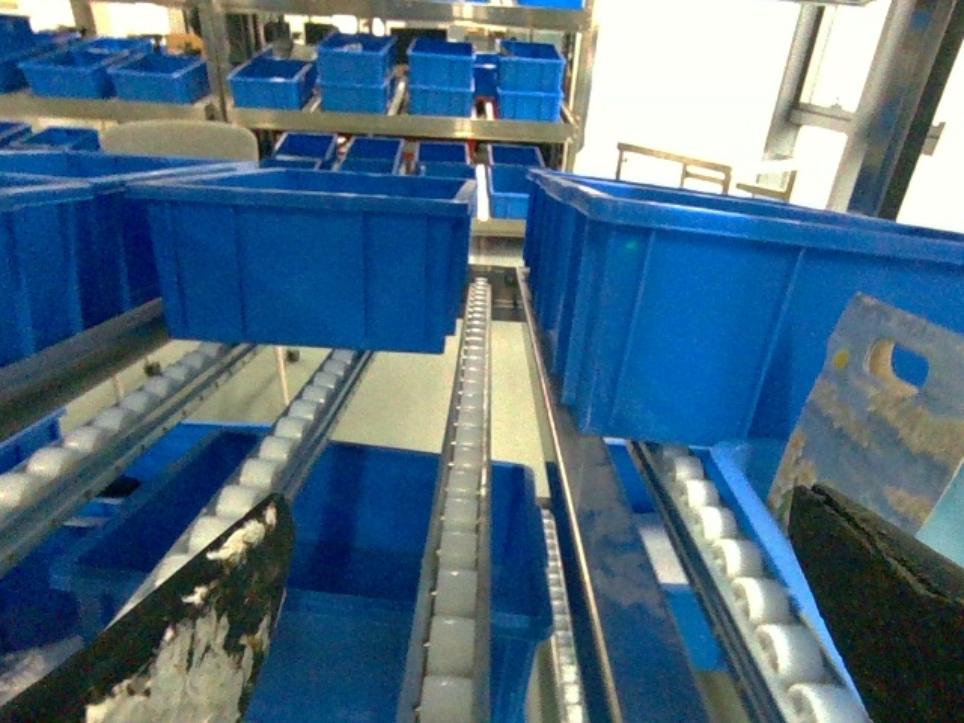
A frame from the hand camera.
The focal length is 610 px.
TCP correction for the conveyor at (613, 661): 4 cm right / 16 cm down
axial distance tip to the conveyor at (613, 661): 8 cm
